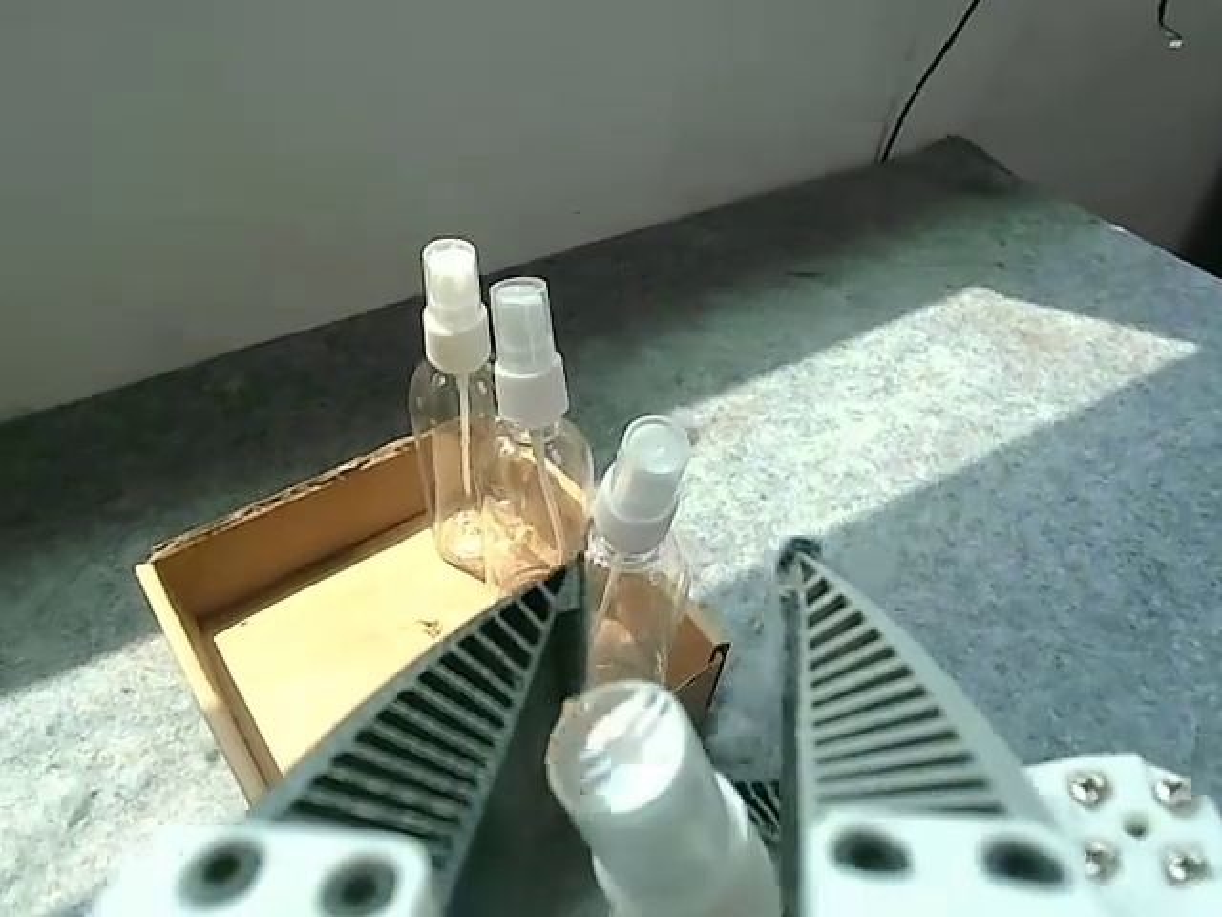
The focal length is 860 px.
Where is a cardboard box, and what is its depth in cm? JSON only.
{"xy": [291, 606], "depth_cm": 34.7}
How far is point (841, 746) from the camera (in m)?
0.093
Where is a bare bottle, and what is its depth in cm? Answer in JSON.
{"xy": [638, 568], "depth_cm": 25.1}
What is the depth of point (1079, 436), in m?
0.442
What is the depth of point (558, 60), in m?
0.465
